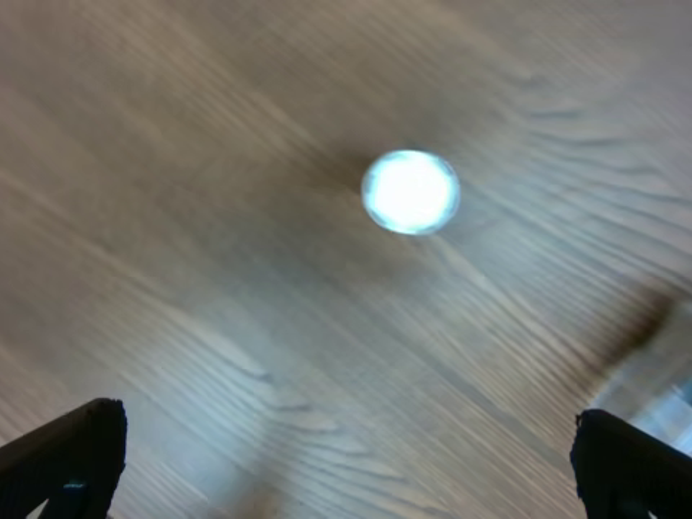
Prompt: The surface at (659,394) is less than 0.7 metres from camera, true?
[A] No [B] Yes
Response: B

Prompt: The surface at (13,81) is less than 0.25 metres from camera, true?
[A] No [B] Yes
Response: A

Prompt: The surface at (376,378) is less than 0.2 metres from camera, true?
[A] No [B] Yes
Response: A

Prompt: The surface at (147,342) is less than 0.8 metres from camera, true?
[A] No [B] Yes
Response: B

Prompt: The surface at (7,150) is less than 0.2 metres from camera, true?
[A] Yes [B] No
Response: B

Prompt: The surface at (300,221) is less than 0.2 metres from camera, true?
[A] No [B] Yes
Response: A

